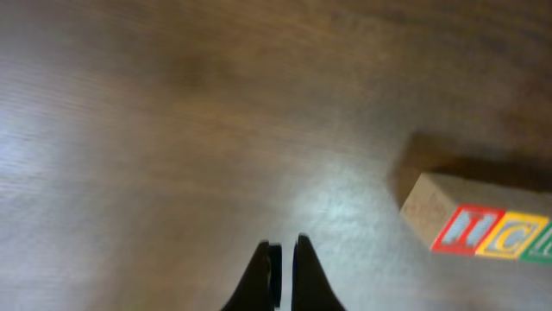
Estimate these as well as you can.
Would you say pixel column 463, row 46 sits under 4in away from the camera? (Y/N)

N.

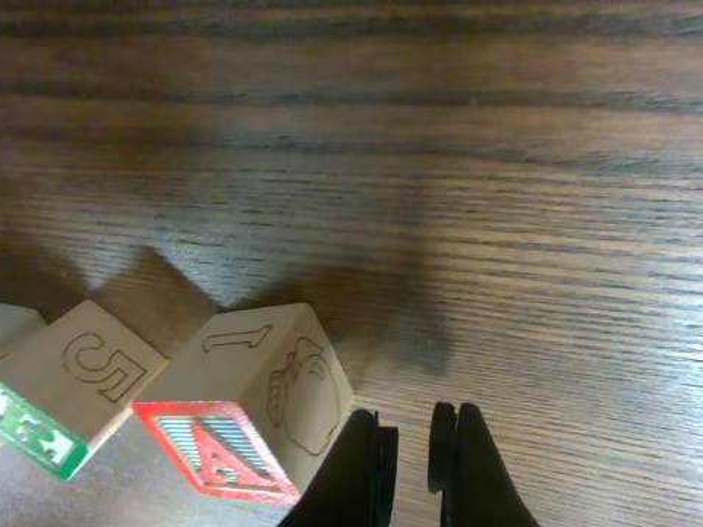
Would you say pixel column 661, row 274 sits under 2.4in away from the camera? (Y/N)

N.

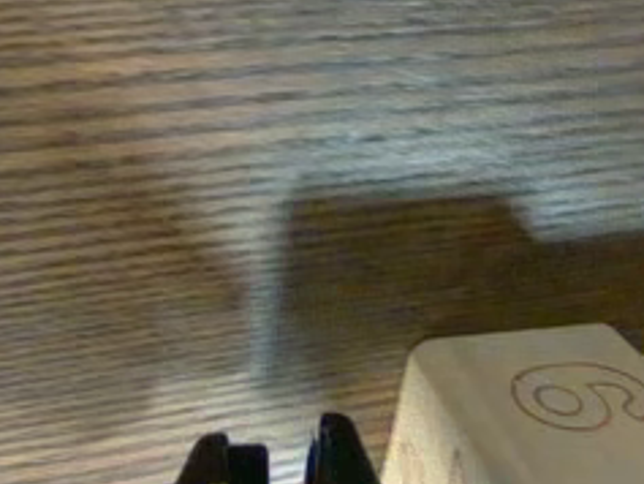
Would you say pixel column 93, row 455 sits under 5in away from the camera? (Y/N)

Y.

